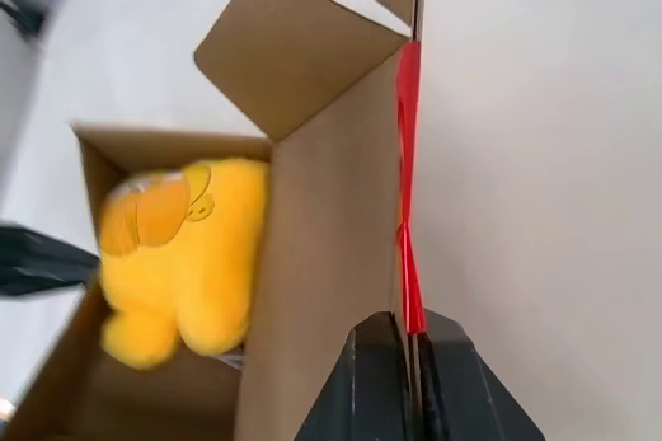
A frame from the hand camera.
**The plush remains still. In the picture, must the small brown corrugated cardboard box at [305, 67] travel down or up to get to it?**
Down

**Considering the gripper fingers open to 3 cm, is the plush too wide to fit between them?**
Yep

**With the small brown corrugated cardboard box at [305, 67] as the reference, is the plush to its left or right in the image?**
Left

